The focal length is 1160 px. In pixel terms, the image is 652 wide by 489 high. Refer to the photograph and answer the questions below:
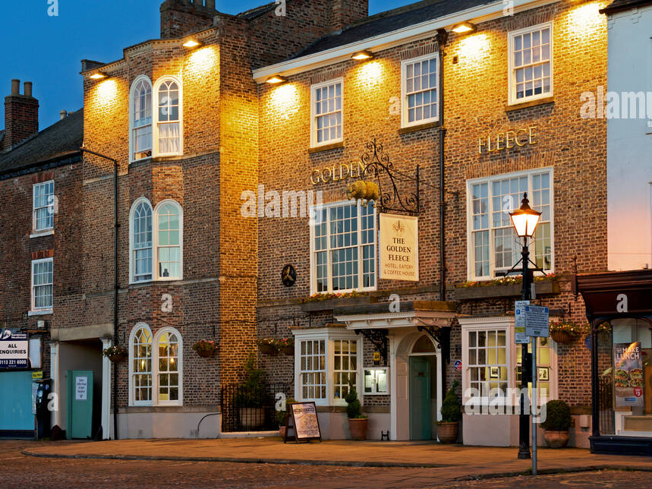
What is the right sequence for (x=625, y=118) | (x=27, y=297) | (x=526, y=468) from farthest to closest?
(x=27, y=297)
(x=625, y=118)
(x=526, y=468)

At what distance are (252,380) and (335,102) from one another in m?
7.46

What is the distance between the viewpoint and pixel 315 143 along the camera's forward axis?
2988cm

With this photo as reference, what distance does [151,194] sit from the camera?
31.6 m

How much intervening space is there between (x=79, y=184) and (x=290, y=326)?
9344 millimetres

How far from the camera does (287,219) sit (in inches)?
1196

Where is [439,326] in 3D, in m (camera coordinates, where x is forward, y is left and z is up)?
(25.84, -2.52, -1.80)

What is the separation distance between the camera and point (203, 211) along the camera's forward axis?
30.8m

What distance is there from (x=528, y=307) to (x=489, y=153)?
8.26 m

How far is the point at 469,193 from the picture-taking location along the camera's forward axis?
2612 centimetres

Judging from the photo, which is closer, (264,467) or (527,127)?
(264,467)

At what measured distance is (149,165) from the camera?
31.7 m

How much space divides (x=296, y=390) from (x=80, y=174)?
35.1 ft

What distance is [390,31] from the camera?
28.4 metres

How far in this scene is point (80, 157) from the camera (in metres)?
35.1

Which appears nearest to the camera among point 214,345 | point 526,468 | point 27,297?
point 526,468

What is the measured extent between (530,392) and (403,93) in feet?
28.2

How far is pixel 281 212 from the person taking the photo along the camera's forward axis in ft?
101

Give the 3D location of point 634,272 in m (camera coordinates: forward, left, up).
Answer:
(21.99, -5.76, -0.53)

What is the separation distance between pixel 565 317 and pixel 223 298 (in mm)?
9824

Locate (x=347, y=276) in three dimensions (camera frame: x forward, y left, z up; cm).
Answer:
(2872, -52, -78)

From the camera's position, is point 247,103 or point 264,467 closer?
point 264,467

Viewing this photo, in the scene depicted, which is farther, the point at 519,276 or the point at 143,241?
the point at 143,241
